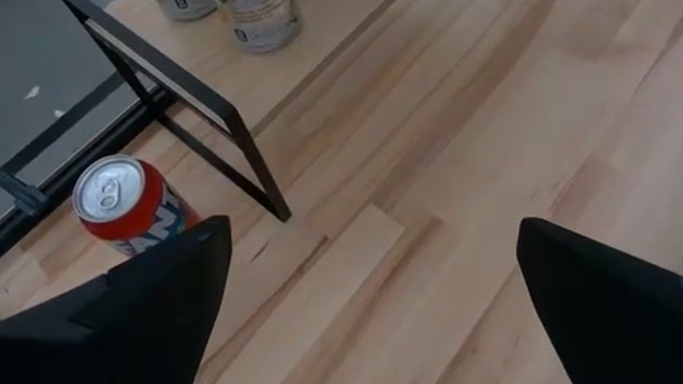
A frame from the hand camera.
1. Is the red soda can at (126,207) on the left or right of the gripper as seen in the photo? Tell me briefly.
Left.
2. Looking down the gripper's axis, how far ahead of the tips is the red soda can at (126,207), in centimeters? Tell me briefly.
19.3 centimetres from the fingertips.
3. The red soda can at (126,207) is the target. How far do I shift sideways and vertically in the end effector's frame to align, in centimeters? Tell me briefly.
Shift 15.8 centimetres left and 8.6 centimetres down.
